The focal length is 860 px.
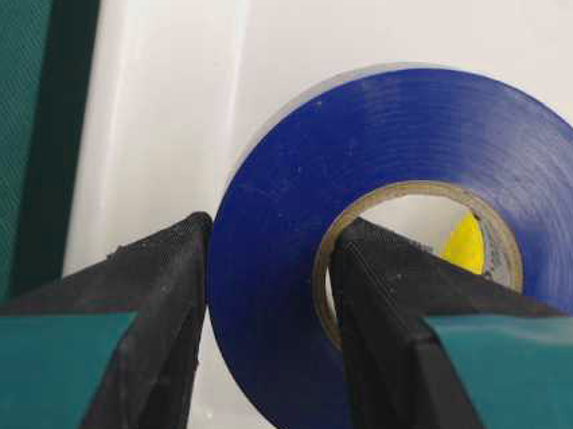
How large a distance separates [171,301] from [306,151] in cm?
3.3

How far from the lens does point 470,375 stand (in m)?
0.080

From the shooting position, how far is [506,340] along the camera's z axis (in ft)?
0.277

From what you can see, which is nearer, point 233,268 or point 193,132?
point 233,268

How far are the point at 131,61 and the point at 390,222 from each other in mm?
78

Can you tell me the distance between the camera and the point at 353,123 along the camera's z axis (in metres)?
0.129

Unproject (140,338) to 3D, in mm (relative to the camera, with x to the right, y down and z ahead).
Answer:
(-16, 13, 91)

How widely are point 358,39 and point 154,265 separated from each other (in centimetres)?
12.6

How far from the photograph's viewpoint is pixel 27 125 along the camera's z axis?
249 millimetres

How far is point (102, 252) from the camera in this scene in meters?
0.206

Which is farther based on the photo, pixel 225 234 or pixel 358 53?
pixel 358 53

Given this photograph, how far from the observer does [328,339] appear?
0.445 feet

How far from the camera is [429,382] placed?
0.080 m

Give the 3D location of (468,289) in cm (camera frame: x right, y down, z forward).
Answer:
(2.2, 0.9, 10.4)

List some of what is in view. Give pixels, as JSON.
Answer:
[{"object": "blue tape", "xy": [417, 236]}]

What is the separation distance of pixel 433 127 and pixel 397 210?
0.096 m

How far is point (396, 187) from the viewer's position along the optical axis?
13.2 cm

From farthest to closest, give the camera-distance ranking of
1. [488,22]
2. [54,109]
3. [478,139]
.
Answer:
1. [54,109]
2. [488,22]
3. [478,139]
